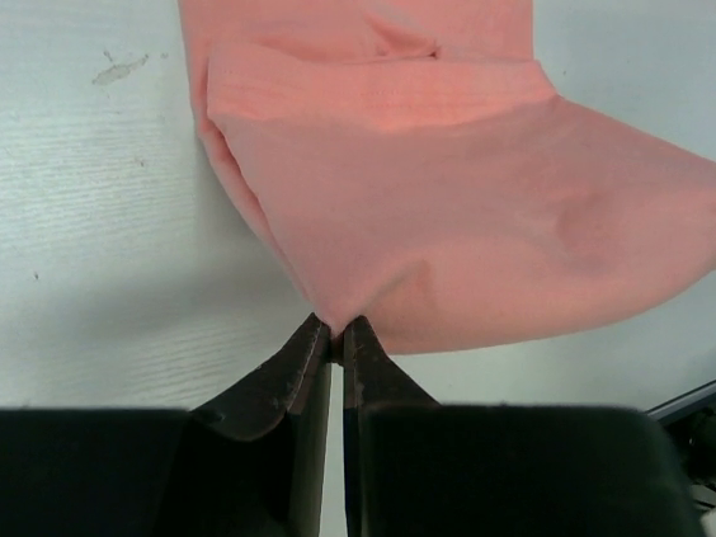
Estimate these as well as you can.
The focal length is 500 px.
Is the spot at pixel column 676, row 107 nearer to the point the photo was taken from than the spot at pixel column 95, row 391? Reply YES or NO. NO.
depth from camera for the spot at pixel column 560, row 196
I need it in inches. About 9.0 inches from the camera.
Tell me the distance between the spot at pixel column 480, row 371 and the spot at pixel column 95, row 391. I need it in inches. Just about 9.5 inches.
